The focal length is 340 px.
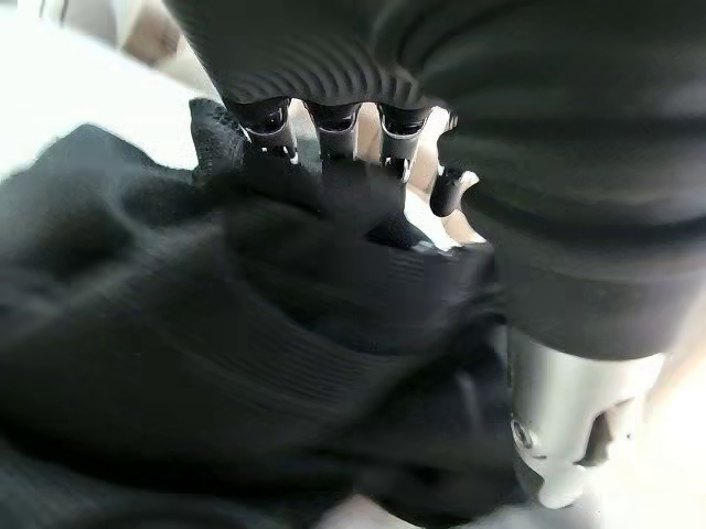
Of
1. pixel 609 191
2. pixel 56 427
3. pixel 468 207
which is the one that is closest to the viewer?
pixel 609 191

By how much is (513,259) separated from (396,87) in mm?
44

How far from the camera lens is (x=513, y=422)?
100 mm

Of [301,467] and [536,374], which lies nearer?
[536,374]

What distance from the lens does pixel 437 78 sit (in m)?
0.058

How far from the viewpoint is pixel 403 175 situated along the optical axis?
157mm

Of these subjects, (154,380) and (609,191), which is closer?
(609,191)

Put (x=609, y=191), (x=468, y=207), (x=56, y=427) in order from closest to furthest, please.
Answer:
(x=609, y=191) < (x=468, y=207) < (x=56, y=427)

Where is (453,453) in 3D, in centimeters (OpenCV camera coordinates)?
(3.6, 6.5, 13.2)

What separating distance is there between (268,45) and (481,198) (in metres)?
0.051

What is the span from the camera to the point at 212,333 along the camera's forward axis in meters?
0.112

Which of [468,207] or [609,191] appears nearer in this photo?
[609,191]

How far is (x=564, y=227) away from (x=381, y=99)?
0.164 ft

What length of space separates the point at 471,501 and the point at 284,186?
0.495ft

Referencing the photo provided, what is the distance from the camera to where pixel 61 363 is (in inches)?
4.14

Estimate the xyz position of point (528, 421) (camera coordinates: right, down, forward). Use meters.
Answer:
(0.044, 0.036, 0.091)

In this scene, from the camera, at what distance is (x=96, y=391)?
0.106 metres

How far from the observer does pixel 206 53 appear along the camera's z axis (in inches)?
2.86

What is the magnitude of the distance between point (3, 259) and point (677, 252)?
0.606 ft

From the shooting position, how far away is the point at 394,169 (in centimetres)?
15.6

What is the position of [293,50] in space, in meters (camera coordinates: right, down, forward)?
(-0.013, -0.045, 0.067)

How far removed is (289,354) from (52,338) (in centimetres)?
7.1

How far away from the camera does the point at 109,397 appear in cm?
10.6
